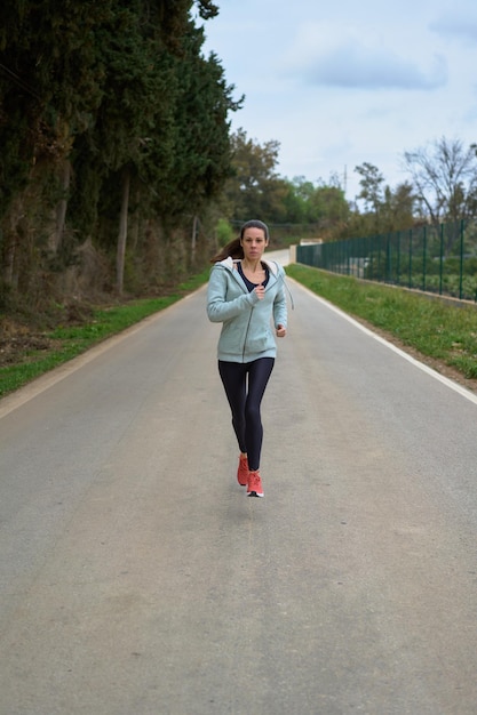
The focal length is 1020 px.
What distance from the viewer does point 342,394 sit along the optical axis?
12.1 m

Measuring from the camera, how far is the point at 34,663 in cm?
427

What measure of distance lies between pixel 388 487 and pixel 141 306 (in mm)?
24324

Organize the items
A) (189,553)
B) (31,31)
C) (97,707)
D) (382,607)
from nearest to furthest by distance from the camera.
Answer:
(97,707) < (382,607) < (189,553) < (31,31)

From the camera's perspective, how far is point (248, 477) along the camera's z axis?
702cm

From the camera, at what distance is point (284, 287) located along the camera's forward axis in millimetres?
7867

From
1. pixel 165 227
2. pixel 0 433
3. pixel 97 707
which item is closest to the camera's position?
pixel 97 707

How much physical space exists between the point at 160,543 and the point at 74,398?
20.3ft

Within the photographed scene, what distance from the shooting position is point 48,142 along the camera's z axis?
18.5 metres

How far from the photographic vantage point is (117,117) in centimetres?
2216

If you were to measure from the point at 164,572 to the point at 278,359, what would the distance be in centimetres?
1051

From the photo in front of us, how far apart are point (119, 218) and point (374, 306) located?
38.9 ft

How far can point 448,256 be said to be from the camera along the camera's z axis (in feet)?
94.7

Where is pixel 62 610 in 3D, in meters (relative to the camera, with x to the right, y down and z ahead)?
(-0.84, 1.21, 4.89)

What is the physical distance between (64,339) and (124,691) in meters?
16.2

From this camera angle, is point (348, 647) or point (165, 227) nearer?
point (348, 647)

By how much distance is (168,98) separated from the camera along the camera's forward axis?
22.6 meters

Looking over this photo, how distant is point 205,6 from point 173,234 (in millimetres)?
28720

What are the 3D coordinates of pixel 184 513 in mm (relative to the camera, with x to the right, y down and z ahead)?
(-350, 1018, 6668)

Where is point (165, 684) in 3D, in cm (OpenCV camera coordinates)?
(-29, 129, 404)

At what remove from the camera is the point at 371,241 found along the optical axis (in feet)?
152

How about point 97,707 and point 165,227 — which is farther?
point 165,227
